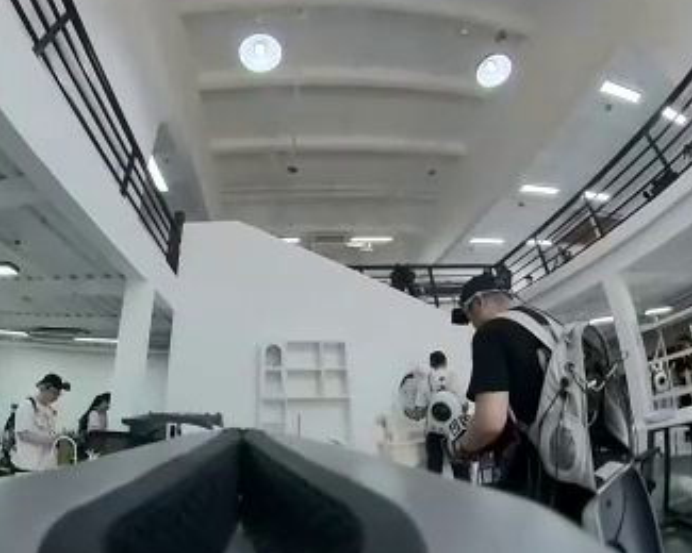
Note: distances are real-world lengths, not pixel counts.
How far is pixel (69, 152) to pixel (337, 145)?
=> As the crow flies, pixel (69, 152) to pixel (337, 145) is 6.16 m.
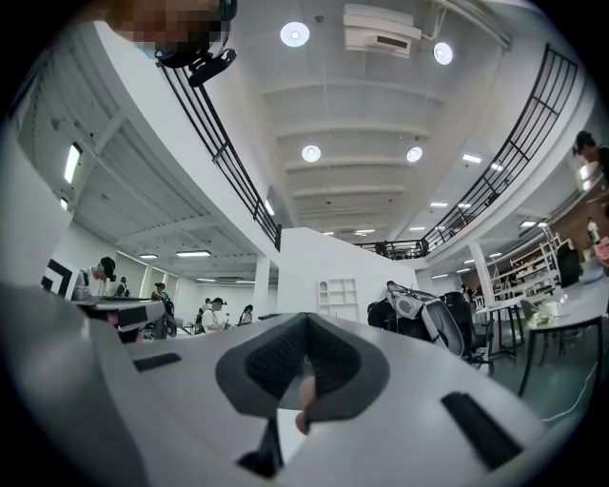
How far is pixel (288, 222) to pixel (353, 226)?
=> As the crow flies, pixel (288, 222) to pixel (353, 226) is 5.00 m.
